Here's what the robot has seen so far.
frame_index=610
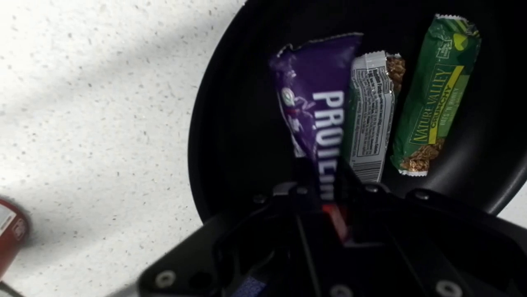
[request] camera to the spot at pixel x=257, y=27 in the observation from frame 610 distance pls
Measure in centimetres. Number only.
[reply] 19
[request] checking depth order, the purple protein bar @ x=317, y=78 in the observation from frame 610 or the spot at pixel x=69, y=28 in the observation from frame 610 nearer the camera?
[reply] purple protein bar @ x=317, y=78 in the observation from frame 610
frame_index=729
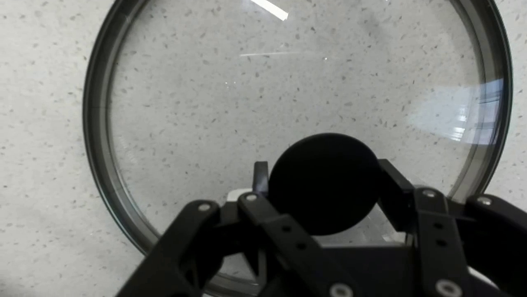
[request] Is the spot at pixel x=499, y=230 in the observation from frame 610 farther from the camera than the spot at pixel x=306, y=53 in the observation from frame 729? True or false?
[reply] false
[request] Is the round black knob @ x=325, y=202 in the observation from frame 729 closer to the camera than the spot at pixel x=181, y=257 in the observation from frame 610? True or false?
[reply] false
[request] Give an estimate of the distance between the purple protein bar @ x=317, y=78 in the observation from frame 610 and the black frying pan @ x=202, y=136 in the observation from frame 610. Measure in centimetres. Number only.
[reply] 8
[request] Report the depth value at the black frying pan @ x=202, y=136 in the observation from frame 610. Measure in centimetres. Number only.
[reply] 17
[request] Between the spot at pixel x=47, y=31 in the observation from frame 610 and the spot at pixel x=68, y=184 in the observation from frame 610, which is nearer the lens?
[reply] spot at pixel x=47, y=31 in the observation from frame 610
